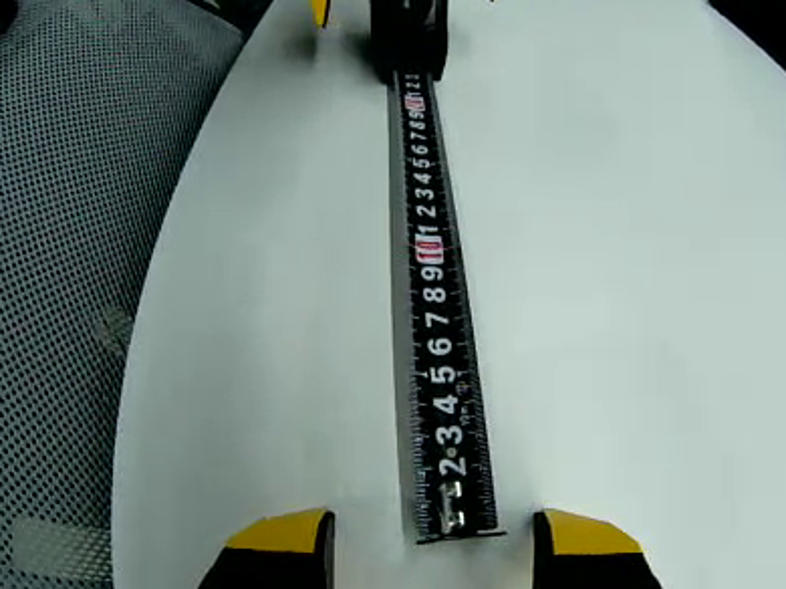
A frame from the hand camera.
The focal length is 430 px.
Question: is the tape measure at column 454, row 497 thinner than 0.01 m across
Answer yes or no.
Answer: no

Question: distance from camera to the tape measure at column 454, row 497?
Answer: The depth is 12.2 cm.

